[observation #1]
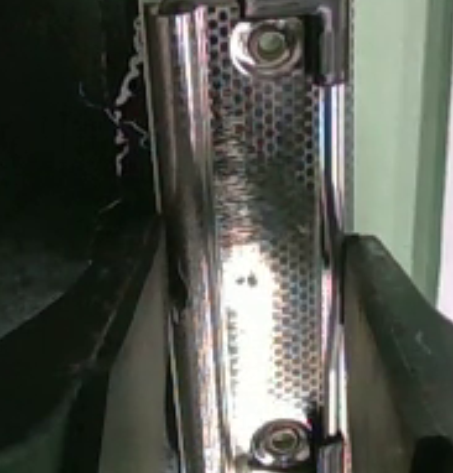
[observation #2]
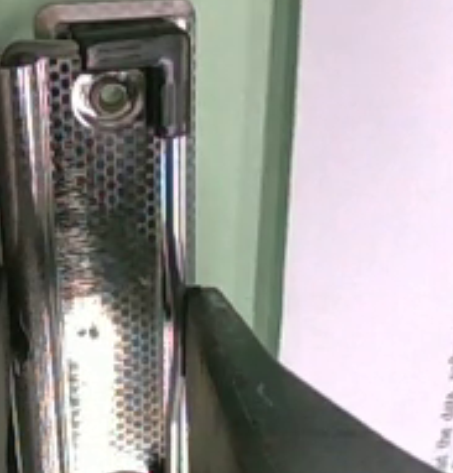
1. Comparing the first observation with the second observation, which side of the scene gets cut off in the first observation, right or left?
Right
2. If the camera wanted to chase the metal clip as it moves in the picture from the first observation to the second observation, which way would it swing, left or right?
Left
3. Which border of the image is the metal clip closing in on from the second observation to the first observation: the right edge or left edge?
Right edge
